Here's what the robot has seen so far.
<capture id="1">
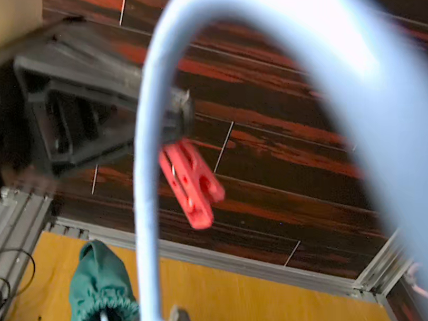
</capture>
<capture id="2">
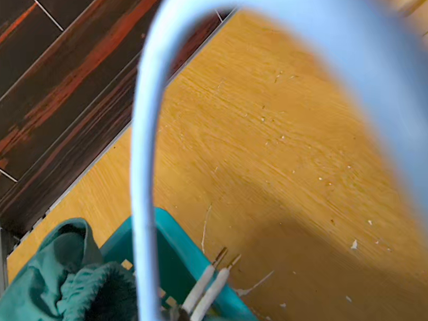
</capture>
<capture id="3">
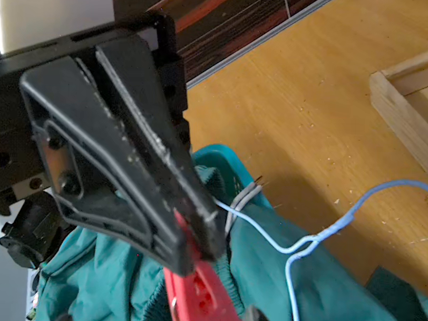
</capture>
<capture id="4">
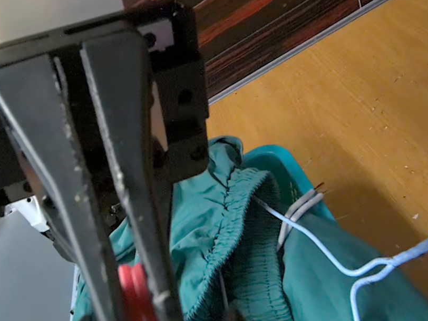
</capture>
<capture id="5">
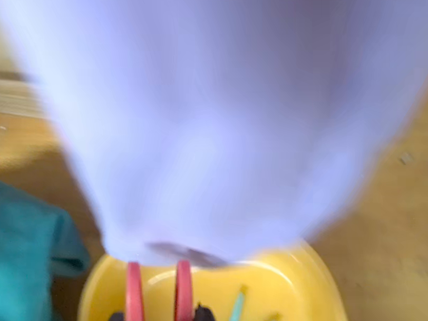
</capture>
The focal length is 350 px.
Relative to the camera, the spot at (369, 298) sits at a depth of 28.1 cm.
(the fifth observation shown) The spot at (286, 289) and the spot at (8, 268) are 19.2 cm apart.
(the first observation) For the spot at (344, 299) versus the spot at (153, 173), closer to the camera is the spot at (153, 173).
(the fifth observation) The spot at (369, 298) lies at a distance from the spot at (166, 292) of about 14.6 cm.
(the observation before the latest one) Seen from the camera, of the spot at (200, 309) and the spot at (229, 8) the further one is the spot at (229, 8).
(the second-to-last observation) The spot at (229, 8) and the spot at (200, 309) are 56.3 cm apart.
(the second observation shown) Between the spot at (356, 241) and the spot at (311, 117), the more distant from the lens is the spot at (311, 117).
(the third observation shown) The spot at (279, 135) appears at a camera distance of 58.5 cm.
